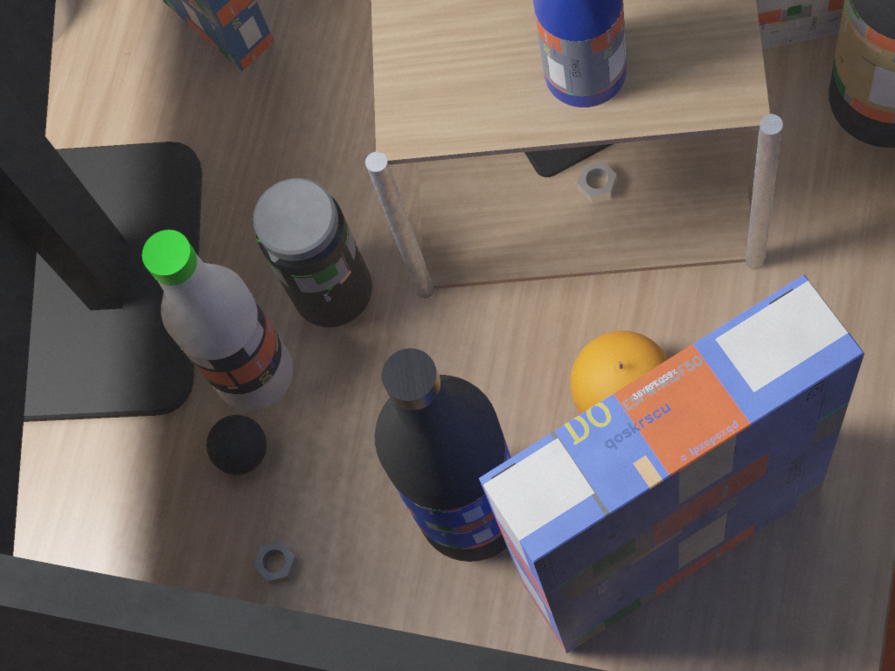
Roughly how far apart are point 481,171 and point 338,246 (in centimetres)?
17.6

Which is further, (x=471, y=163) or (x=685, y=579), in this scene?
(x=471, y=163)

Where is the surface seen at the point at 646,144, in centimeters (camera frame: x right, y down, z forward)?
(14.8, -14.2, 127.5)

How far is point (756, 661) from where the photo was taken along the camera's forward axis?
1144 mm

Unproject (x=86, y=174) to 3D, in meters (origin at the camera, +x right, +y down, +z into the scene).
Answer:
(-0.278, -0.125, 1.321)

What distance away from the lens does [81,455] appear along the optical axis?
1254 millimetres

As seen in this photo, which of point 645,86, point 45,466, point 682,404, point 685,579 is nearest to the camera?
point 682,404

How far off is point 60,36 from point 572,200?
442mm

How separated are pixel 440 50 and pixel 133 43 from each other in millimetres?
383

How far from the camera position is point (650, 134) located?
1042 millimetres

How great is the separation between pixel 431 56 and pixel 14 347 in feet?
1.097

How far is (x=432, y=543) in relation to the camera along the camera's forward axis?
117.8cm

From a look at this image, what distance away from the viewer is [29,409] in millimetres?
1261

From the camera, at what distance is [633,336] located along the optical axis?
3.846ft

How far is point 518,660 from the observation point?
25.46 inches

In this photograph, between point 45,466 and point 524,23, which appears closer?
point 524,23

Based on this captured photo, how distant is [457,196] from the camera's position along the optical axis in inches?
50.39

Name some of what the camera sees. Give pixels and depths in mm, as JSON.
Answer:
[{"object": "jar", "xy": [312, 252], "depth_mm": 1136}, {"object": "nut", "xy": [593, 172], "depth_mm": 1264}]
